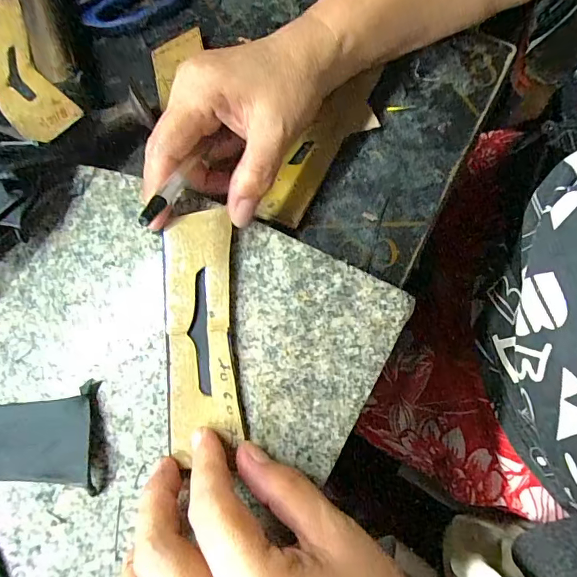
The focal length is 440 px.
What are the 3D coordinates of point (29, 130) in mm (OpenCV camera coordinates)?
(-159, -97, 269)

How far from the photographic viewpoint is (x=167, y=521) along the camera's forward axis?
6.88 inches

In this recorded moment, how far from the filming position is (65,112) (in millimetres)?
263

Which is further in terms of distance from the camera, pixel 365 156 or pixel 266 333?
pixel 365 156

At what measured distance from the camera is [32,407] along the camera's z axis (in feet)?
0.732

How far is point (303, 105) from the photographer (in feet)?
0.772

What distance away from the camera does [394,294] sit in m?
0.227

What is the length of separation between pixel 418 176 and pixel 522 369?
14.3cm

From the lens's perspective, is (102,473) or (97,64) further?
(97,64)

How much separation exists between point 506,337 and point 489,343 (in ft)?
0.045

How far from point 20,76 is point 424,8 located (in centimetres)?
26.0

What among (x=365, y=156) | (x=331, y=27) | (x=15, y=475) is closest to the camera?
(x=15, y=475)

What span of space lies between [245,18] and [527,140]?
24.8cm

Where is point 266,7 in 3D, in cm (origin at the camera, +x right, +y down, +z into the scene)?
(-1.6, -20.5, 31.6)

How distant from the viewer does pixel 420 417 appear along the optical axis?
0.389 metres

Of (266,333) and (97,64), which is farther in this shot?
(97,64)

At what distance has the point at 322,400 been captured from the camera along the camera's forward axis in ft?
0.706

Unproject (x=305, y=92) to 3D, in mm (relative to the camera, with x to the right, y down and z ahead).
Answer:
(9, -106, 234)

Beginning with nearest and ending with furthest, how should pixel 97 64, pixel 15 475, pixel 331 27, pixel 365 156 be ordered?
pixel 15 475
pixel 331 27
pixel 365 156
pixel 97 64

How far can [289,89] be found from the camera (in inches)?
8.97

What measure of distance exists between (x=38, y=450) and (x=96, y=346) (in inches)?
2.16

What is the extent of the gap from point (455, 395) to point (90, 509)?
0.284 meters

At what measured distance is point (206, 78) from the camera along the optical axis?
0.217 meters
